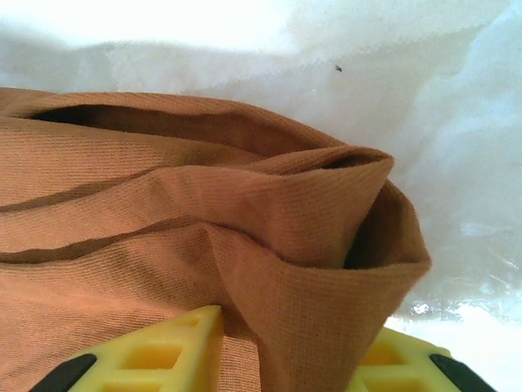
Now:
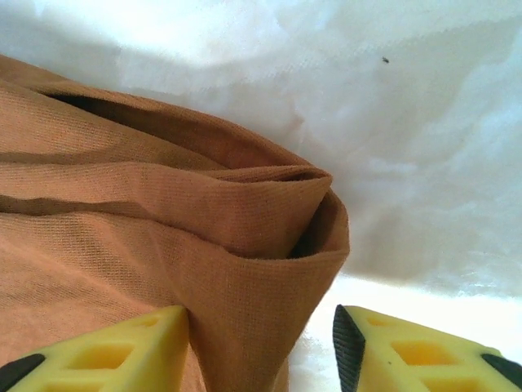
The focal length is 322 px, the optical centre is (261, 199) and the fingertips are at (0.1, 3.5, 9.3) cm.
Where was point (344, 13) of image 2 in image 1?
[300, 14]
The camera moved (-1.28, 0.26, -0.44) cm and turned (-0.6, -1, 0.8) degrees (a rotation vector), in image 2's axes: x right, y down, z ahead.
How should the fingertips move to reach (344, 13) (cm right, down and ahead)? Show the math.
Same point in image 1: (300, 14)
Lens distortion: small
Without the rotation = (300, 14) rotated by (0.6, 1, -0.8) degrees = (303, 8)
Disparity in x = 303 - 344 = -41 px
Pixels from centre = 303 - 261 = 42 px
Depth = (focal length · move right - pixels from centre · move ahead) / disparity = (322 · (-1.28) - 42 · (-0.44)) / (-41) = (-412.16 - (-18.48)) / (-41) = -393.68 / (-41) = 9.6 cm
Right of the camera = (x - centre x) · depth / focal length = (344 - 261) · 9.6 / 322 = 2.5 cm
Down from the camera = (y - centre y) · depth / focal length = (13 - 199) · 9.6 / 322 = -5.5 cm
Offset = (right, down, depth) - fingertips = (2.5, -5.5, 9.6) - (0.1, 3.5, 9.3) = (2.4, -9.0, 0.3) cm
Between the fingers? no
